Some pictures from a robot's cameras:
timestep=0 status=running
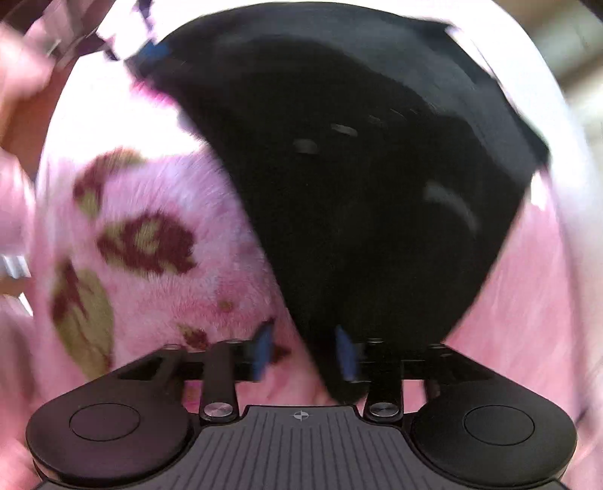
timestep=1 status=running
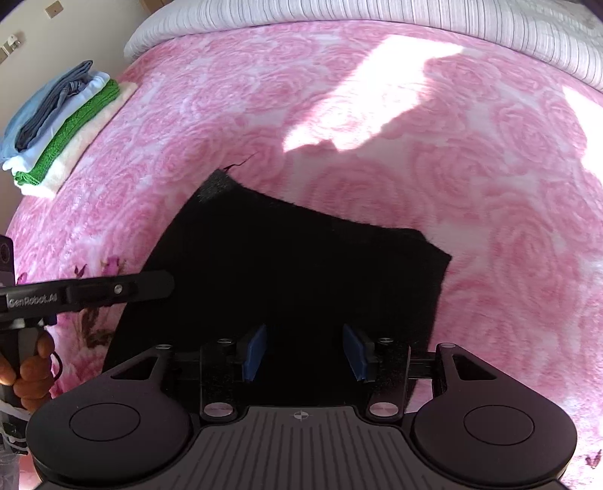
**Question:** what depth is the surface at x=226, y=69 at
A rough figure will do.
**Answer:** 17 in

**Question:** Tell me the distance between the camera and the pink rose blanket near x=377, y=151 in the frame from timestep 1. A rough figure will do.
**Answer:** 11 in

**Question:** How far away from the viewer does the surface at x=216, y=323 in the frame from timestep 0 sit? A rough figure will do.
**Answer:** 6 in

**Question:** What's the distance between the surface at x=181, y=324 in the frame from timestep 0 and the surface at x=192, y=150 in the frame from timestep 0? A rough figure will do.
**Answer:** 4 in

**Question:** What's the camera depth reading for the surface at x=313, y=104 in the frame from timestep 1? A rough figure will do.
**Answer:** 13 in

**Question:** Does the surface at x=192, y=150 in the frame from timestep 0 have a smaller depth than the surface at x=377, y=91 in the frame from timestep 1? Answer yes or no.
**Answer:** Yes

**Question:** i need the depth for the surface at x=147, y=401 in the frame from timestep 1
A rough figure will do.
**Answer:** 2 in

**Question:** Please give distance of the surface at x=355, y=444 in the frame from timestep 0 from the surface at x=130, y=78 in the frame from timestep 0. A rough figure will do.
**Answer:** 10 in

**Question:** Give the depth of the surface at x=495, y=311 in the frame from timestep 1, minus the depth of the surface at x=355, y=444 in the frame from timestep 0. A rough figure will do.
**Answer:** 6 in

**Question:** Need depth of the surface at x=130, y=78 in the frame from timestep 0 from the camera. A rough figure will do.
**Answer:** 6 in

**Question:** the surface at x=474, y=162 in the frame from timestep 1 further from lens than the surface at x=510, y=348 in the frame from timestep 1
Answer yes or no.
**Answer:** Yes

